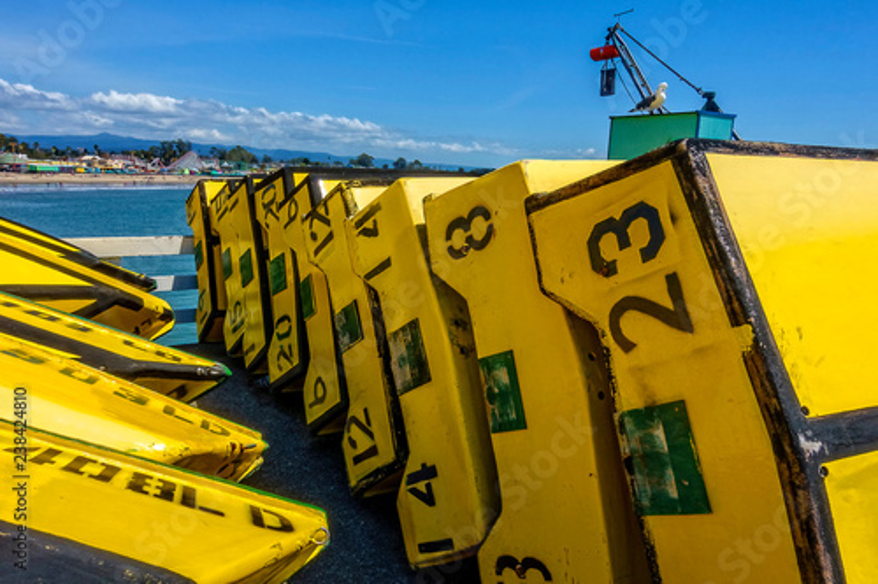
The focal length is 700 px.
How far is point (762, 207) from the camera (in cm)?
162.5
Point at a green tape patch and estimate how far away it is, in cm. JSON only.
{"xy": [662, 462], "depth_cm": 165.6}
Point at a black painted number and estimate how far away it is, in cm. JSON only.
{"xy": [654, 311], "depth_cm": 164.5}
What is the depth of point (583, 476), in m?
1.852
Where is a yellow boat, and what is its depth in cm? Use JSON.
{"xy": [208, 258], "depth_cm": 487.9}
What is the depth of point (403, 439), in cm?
250.4
